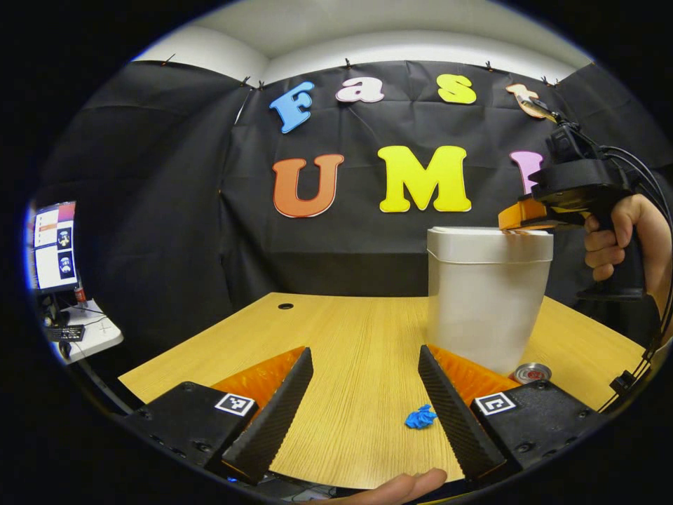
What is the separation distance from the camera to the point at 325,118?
31.95 inches

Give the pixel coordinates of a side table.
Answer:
(90, 332)

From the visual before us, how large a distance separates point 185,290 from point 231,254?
269mm

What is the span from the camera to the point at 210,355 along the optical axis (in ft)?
1.253

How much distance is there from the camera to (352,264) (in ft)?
2.580

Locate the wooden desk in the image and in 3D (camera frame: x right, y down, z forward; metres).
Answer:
(345, 329), at (0.019, 0.216, 0.528)

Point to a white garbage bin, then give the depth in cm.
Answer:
[489,299], 24.9 cm

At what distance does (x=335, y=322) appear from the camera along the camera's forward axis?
0.575 meters

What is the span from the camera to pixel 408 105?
74.4cm

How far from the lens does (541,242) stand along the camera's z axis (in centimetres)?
21.0

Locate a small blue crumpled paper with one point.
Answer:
[420,417]

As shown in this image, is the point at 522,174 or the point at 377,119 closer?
the point at 522,174

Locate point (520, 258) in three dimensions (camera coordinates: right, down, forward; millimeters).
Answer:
(241, 7, 223)

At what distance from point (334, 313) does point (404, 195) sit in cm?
52.1

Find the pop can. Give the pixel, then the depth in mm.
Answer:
(532, 372), 214 mm

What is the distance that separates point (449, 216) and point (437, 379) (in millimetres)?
747

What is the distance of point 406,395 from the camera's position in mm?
270

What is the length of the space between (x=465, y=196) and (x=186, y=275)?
43.82 inches

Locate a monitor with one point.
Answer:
(54, 246)

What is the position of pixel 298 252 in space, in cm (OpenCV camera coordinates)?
(-14.4, 0.1, 83.5)

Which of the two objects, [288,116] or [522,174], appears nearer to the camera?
[522,174]

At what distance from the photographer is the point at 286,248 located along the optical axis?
0.848 meters
